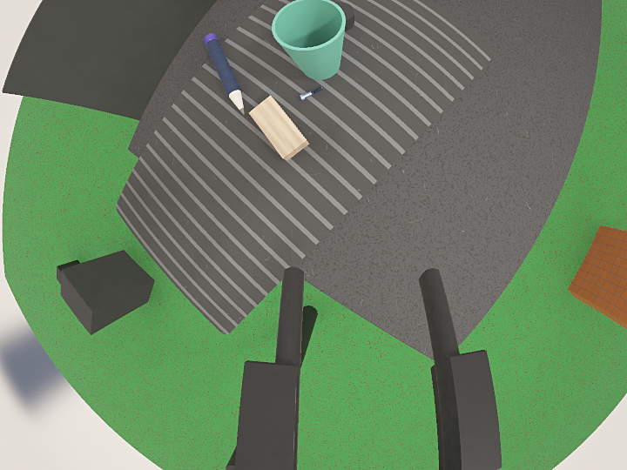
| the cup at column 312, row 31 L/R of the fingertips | left |
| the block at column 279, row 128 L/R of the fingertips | left |
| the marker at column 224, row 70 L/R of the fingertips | left |
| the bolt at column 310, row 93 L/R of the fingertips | left |
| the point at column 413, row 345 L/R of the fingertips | right |
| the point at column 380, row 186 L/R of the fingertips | right |
